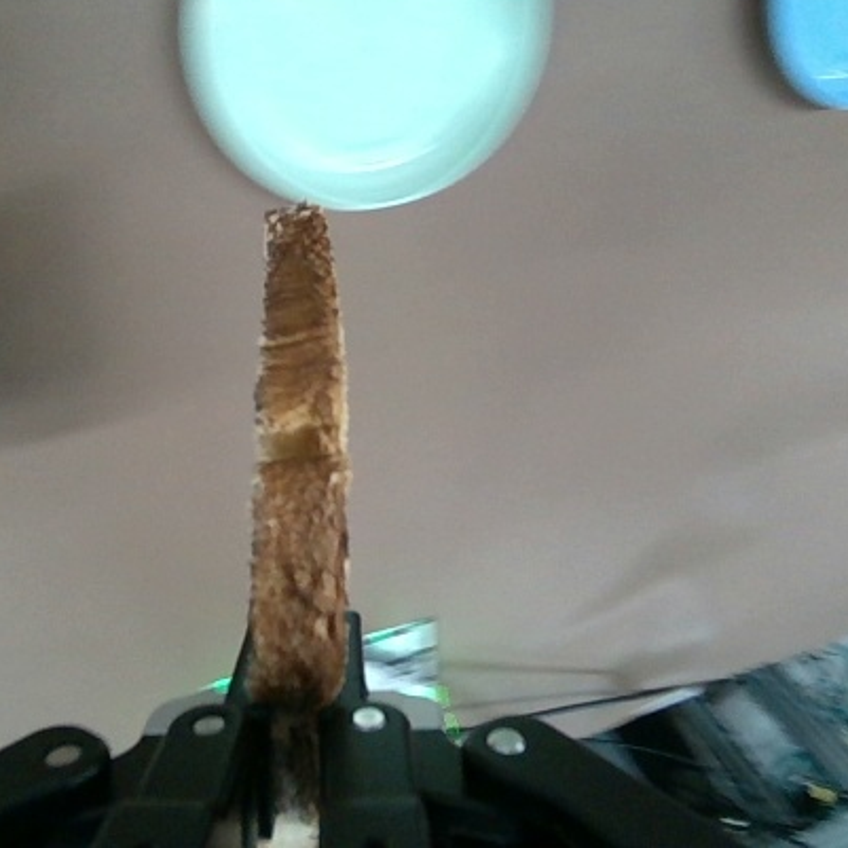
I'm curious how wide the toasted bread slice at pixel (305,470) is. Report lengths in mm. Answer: 15
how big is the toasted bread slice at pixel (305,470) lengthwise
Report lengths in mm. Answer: 92
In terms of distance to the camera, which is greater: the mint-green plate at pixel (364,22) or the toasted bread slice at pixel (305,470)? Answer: mint-green plate
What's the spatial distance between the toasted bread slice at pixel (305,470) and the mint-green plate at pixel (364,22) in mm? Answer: 385
